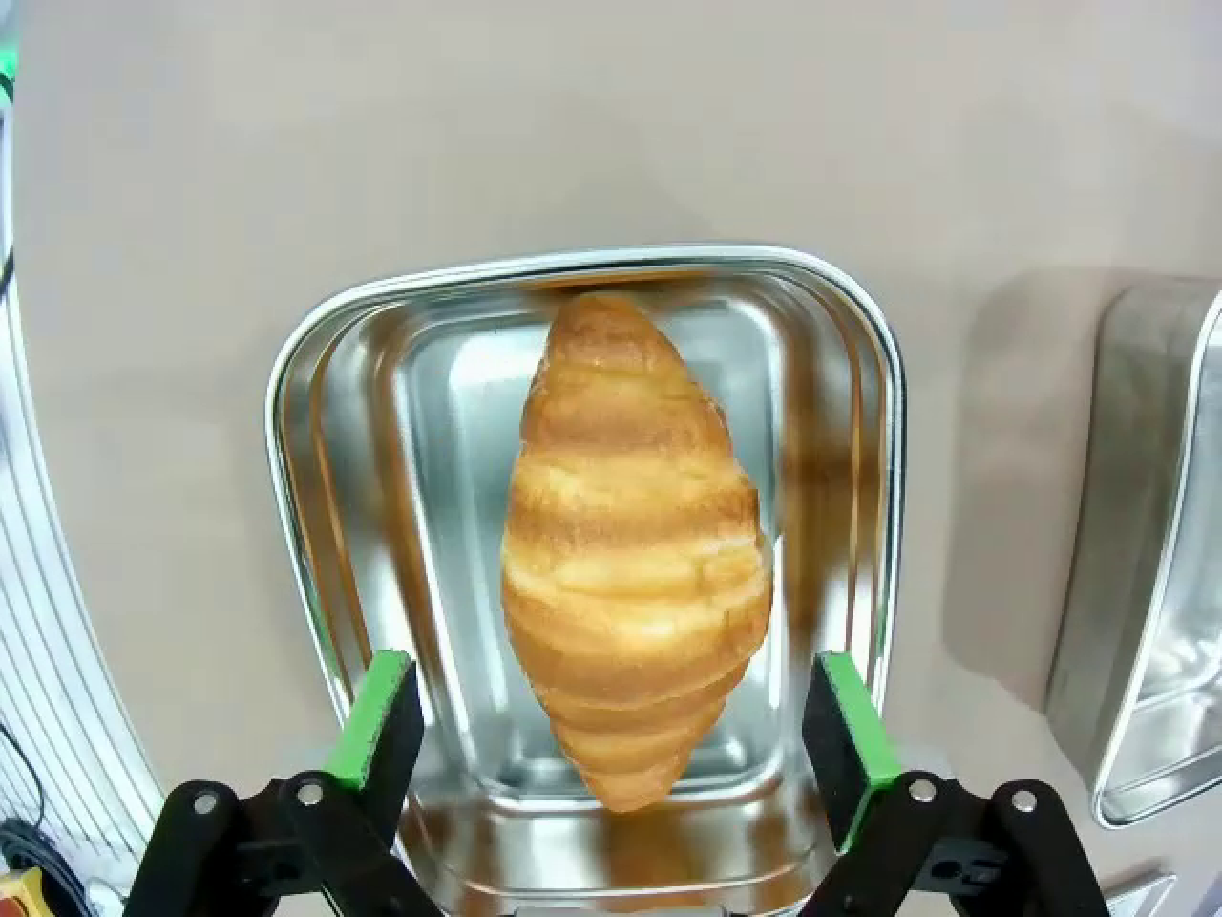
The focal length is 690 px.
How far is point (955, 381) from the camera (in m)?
0.18
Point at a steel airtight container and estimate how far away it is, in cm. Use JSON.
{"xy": [327, 440], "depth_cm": 14.8}
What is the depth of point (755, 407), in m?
0.18
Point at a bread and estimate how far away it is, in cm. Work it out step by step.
Pixel: (634, 545)
Edge pixels: (503, 554), (764, 554)
Apparent span = 764 − 503 = 261 px
Actual span ≈ 6.1 cm
Depth = focal length × actual span / apparent span = 690 × 6.1 / 261 = 16.1 cm
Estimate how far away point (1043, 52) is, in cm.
14.8
